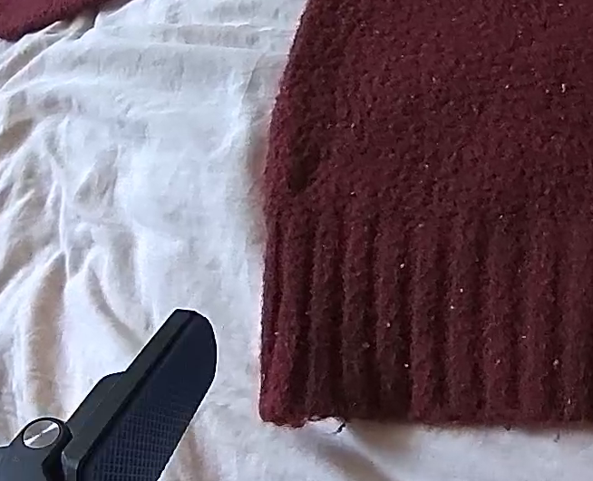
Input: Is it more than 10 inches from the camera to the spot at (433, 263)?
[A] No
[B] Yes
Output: [A]
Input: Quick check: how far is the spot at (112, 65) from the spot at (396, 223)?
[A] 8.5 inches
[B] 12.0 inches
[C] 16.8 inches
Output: [A]
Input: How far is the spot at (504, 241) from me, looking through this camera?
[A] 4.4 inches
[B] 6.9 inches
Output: [B]
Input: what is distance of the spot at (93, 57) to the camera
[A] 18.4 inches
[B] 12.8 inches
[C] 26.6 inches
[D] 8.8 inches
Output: [B]
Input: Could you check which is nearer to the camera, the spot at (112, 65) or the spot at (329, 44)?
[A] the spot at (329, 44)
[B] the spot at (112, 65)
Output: [A]
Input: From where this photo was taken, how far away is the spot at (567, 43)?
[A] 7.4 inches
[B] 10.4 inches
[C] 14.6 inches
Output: [A]
